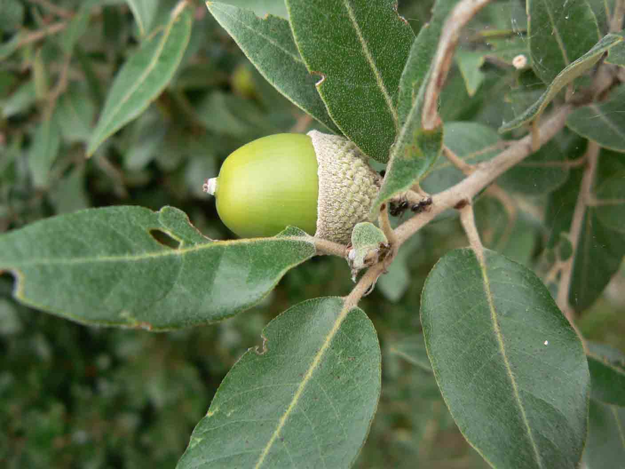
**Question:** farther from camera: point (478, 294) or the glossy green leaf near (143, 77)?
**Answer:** glossy green leaf near (143, 77)

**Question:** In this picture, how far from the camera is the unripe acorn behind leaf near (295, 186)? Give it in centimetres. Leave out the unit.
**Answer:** 11.0

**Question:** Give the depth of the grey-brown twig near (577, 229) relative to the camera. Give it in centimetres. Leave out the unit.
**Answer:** 14.2

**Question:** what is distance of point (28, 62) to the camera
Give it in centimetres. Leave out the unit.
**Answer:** 18.2

